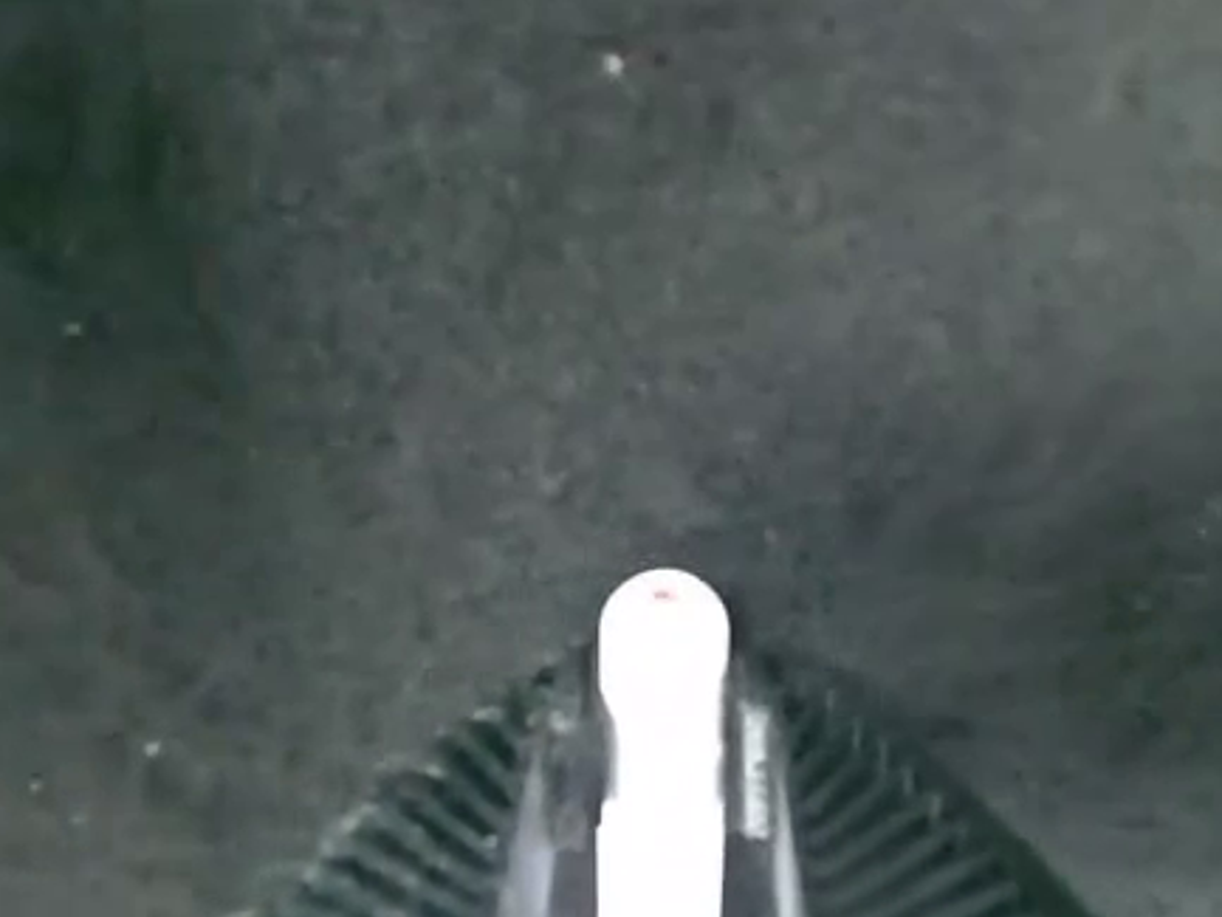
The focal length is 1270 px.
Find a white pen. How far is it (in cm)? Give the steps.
Location: (661, 833)
Opposite edges: (596, 892), (720, 890)
Span in pixels = √((720 - 596)² + (892 - 890)²) = 124 px
Real span ≈ 1.3 cm
Depth = focal length × real span / span in pixels = 1270 × 1.3 / 124 = 13.3 cm
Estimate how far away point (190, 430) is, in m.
0.113
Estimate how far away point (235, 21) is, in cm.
9.7
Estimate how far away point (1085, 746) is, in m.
0.123
